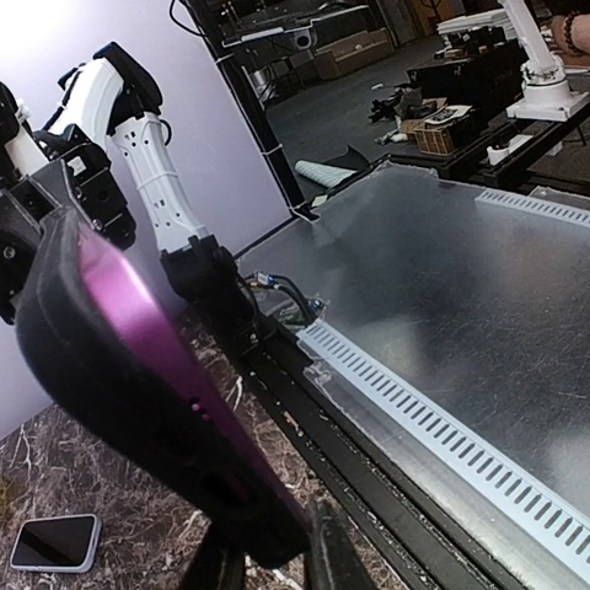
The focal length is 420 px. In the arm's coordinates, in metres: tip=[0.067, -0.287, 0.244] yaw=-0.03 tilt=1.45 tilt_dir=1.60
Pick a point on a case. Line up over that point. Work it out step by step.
Case: at (92, 370)
Spot straight below the gripper: below the picture
Offset right in the picture ≈ 0.005 m
Offset up in the picture ≈ -0.015 m (as if seen from straight overhead; perspective puts the point's pixel above the landing spot)
Picture right, in the arm's axes = (cos(yaw), sin(yaw)) = (cos(-0.03), sin(-0.03)) = (1.000, -0.030)
Picture up, in the arm's axes = (-sin(yaw), cos(yaw)) = (0.030, 1.000)
Move = offset right × picture right + offset up × picture up = 0.005 × (1.000, -0.030) + (-0.015) × (0.030, 1.000) = (0.005, -0.015) m
Goal = tip + move = (0.067, -0.287) + (0.005, -0.015) = (0.072, -0.302) m
Distance to move = √(0.005² + (-0.015)²) = 0.016 m
Lined up before the move (within 0.02 m)? 0.016 < 0.02, so yes
